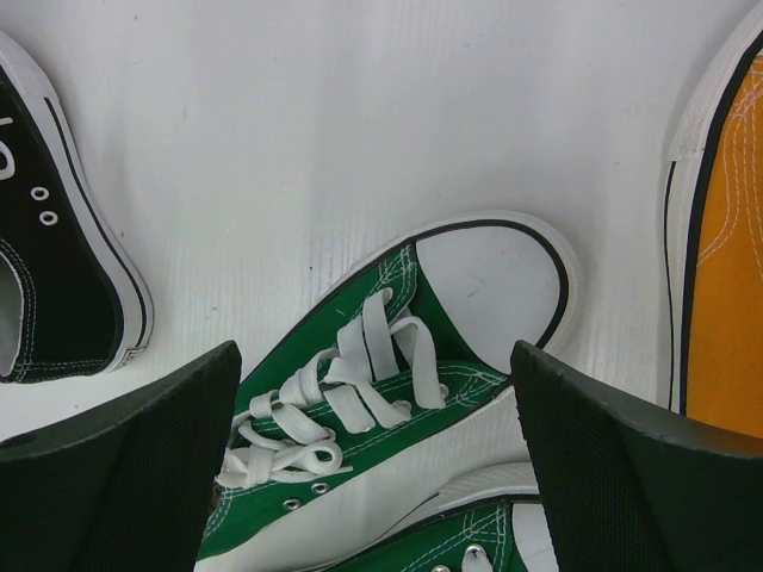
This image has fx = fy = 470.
Suppose a calibration error shifted a marker from the black sneaker at 75,303 to the orange shoe at 713,199. In which direction is the shift, left or right?
right
Two claims: the orange shoe at 713,199 is to the left of the green shoe at 355,423, or the orange shoe at 713,199 is to the right of the green shoe at 355,423, from the camera's view. Which direction appears in the true claim: left or right?
right
Is the black sneaker at 75,303 most distant from the left or right edge of the photo?
right
